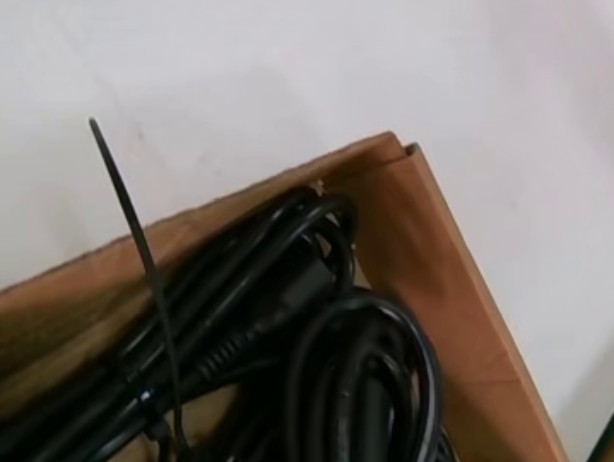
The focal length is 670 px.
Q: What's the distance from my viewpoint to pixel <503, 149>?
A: Approx. 37.0 cm
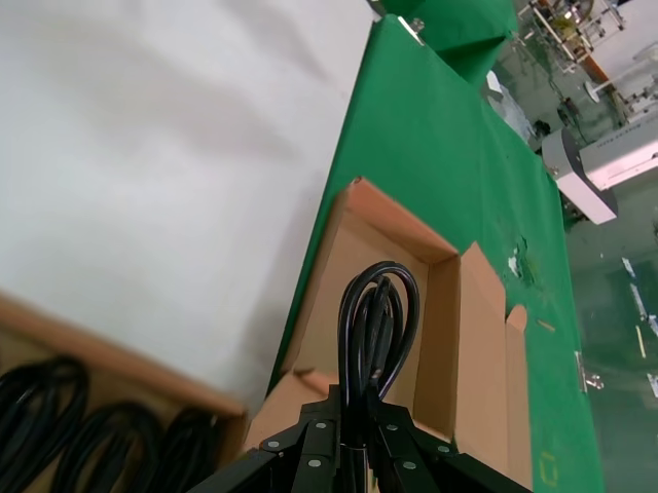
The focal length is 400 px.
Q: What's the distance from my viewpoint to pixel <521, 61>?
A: Approx. 412.7 cm
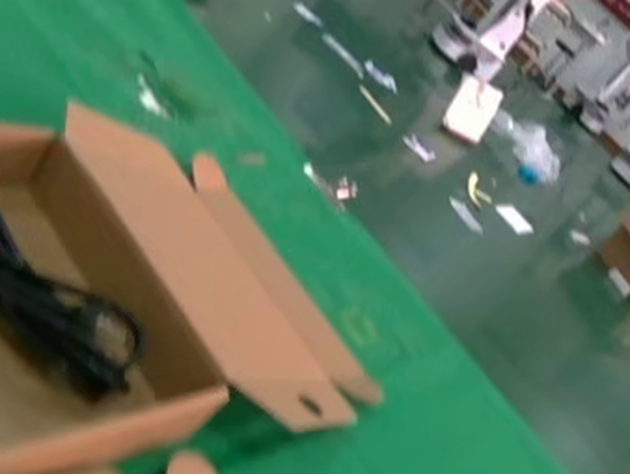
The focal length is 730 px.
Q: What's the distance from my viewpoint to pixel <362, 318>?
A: Approx. 75.4 cm
